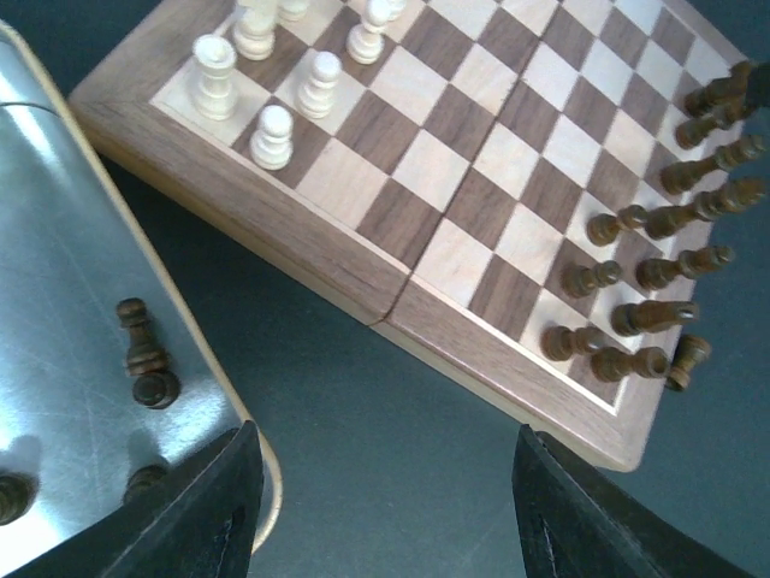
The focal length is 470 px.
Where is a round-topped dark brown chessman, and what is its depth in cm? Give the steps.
Position in the image: (693, 349)
Endpoints: (678, 390), (698, 337)
Apparent span = √((698 − 678)² + (390 − 337)²) = 57 px
True span ≈ 3.2 cm
Depth = focal length × true span ÷ apparent span = 470 × 3.2 ÷ 57 = 26.4 cm
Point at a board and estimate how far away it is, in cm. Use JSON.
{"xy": [431, 207], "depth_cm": 20.9}
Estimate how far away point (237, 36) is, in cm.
18.6
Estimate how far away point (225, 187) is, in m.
0.18
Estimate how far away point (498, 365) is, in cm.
20.6
